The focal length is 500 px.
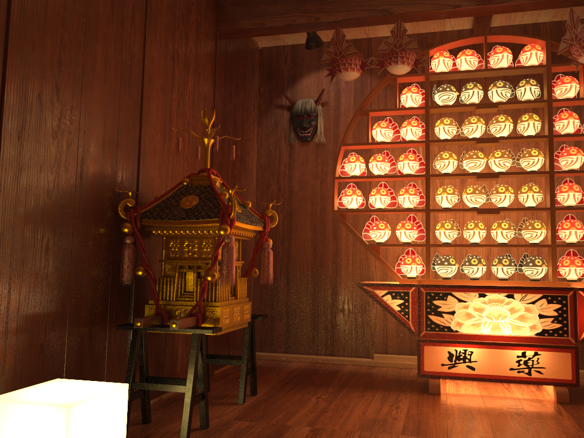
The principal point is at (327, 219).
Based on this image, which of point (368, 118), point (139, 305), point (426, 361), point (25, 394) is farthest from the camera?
point (368, 118)

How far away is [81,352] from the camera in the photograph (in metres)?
2.11

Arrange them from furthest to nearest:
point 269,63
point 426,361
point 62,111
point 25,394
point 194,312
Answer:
point 269,63 → point 426,361 → point 194,312 → point 62,111 → point 25,394

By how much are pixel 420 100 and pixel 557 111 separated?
3.68ft

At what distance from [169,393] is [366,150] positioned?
2227 mm

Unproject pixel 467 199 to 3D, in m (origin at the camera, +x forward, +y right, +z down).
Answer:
(3.12, 0.87, -0.12)

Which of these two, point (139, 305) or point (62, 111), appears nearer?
point (62, 111)

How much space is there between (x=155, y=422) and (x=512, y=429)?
63.7 inches

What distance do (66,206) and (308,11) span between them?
2.01 metres

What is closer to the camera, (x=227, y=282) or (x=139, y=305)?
(x=227, y=282)

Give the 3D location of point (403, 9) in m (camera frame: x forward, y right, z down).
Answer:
(3.12, 0.47, -1.29)

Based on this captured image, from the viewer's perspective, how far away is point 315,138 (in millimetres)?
4004

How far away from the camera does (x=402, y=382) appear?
3.14m

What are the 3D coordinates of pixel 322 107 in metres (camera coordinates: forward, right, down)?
(4.05, -0.04, -0.90)

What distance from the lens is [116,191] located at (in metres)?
2.35

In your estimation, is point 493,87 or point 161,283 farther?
point 493,87

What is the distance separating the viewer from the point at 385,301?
9.99 ft

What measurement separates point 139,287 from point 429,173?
6.00 ft

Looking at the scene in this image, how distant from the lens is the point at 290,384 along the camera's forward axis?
3058mm

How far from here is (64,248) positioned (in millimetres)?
2023

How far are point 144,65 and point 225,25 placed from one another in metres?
1.01

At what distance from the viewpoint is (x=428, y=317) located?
117 inches

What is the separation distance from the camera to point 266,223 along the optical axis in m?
2.69
